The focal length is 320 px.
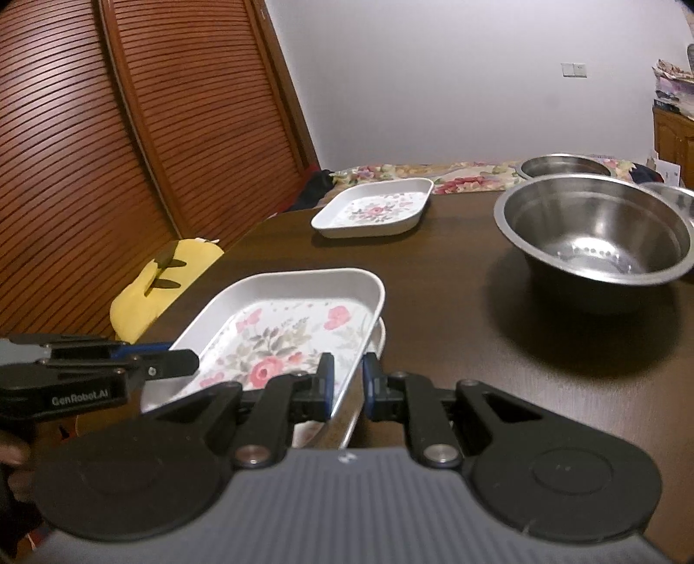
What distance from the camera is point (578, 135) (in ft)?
5.073

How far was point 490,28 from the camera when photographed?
137.9 centimetres

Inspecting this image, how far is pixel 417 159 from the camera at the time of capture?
2173 millimetres

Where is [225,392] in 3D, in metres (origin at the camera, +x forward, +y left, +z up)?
(0.086, 0.036, -0.032)

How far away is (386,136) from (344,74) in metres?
0.569

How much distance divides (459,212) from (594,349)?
25.1 cm

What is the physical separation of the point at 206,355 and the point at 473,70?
2195 millimetres

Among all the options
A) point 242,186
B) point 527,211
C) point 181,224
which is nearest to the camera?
point 527,211

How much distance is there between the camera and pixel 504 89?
1.607m

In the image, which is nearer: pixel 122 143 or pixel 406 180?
pixel 406 180

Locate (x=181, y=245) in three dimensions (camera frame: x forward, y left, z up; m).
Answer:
(0.791, 0.459, 0.106)

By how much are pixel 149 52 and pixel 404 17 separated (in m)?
1.668

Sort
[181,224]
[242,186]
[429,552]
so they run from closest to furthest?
[429,552] → [181,224] → [242,186]

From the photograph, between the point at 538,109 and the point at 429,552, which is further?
the point at 538,109

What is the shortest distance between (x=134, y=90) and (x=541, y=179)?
1.027 metres

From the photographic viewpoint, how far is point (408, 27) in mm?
1576

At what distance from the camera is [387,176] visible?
1421mm

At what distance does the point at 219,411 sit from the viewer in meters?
0.073

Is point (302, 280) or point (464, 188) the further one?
point (464, 188)

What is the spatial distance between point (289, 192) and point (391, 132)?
3.820 feet

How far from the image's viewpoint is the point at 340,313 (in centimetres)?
19.7

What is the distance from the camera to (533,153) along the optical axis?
1777mm

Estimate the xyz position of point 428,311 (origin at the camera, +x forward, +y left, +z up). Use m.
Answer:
(0.250, -0.063, -0.021)
